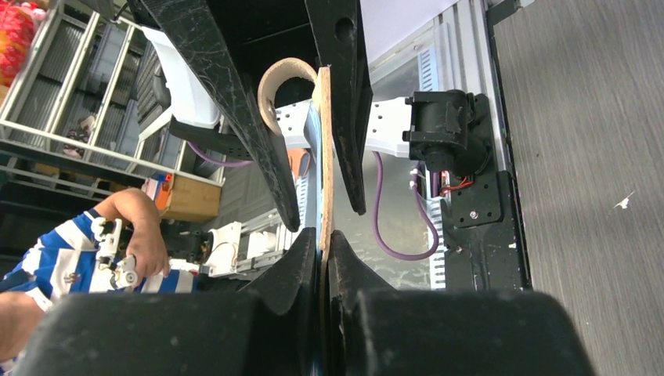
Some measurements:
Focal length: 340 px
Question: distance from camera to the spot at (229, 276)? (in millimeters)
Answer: 973mm

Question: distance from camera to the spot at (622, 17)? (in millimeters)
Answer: 393mm

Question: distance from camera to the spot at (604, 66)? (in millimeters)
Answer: 393mm

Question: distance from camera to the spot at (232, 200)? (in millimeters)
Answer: 3366mm

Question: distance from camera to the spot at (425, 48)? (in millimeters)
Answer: 634mm

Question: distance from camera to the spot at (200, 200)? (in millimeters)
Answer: 3500mm

